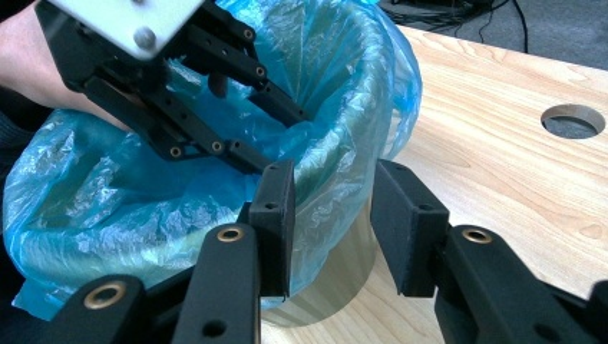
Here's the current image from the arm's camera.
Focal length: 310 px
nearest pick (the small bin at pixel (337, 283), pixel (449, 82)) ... the small bin at pixel (337, 283)
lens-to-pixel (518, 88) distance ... 36 cm
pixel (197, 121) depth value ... 17 cm
